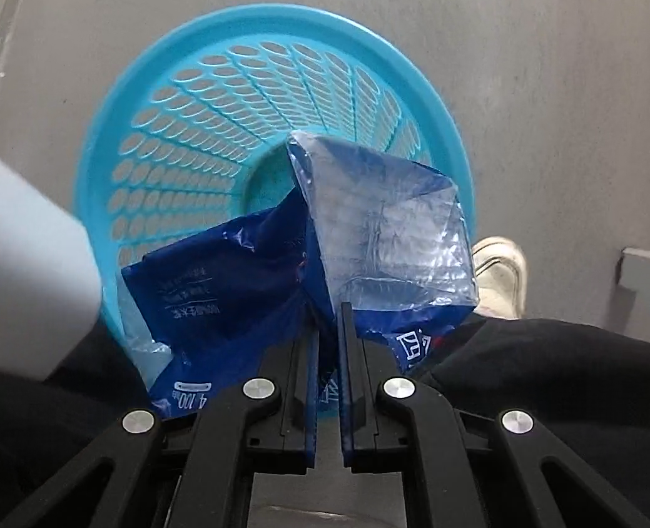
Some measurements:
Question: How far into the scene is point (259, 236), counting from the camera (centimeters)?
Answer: 14.4 cm

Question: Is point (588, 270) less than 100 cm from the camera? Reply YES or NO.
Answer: YES

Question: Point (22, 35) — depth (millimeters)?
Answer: 471 mm

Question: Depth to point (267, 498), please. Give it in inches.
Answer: 20.7 in

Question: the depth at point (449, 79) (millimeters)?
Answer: 394 mm

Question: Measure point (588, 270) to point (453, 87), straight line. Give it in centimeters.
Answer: 28.3 cm

